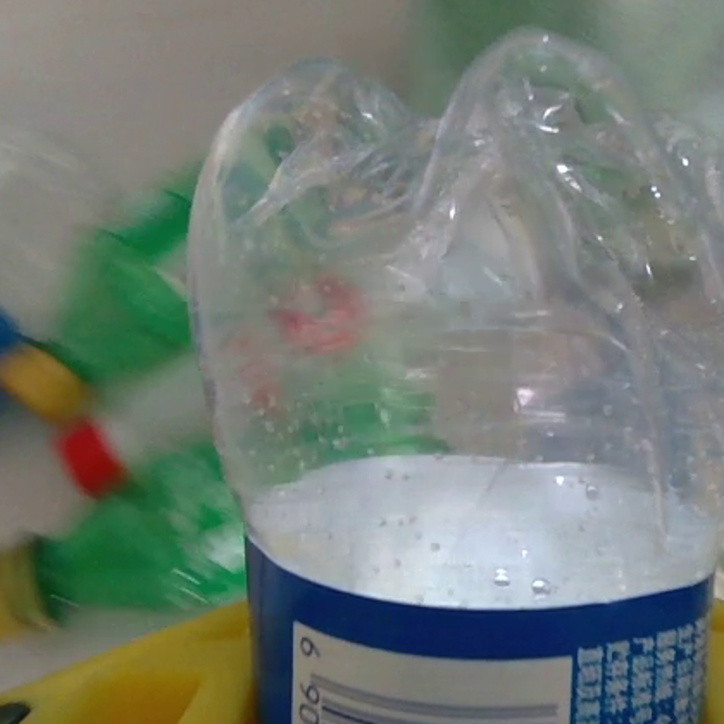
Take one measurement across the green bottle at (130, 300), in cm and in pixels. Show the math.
Actual size ~ 9.0 cm
Opposite edges: (47, 418), (189, 219)
Size in pixels = sqrt((189 - 47)**2 + (418 - 219)**2) = 244 px
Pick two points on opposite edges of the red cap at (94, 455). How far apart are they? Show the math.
Actual size ~ 1.7 cm
Opposite edges: (71, 472), (109, 446)
Size in pixels = sqrt((109 - 71)**2 + (472 - 446)**2) = 46 px
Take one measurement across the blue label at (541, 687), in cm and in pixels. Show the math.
Actual size ~ 4.3 cm
Opposite edges: (255, 666), (700, 700)
Size in pixels = sqrt((700 - 255)**2 + (700 - 666)**2) = 446 px
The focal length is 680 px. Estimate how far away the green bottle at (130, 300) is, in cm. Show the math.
Distance from the camera = focal length * actual size / size in pixels = 680 * 9.0 / 244 = 25.1 cm
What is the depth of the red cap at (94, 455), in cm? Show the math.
Distance from the camera = focal length * actual size / size in pixels = 680 * 1.7 / 46 = 25.1 cm
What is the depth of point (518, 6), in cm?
24.7
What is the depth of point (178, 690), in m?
0.070
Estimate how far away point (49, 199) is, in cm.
26.8
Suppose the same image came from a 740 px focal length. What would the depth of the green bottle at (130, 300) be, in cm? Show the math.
Distance from the camera = focal length * actual size / size in pixels = 740 * 9.0 / 244 = 27.3 cm
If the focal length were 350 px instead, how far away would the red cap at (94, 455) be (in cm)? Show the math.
Distance from the camera = focal length * actual size / size in pixels = 350 * 1.7 / 46 = 12.9 cm
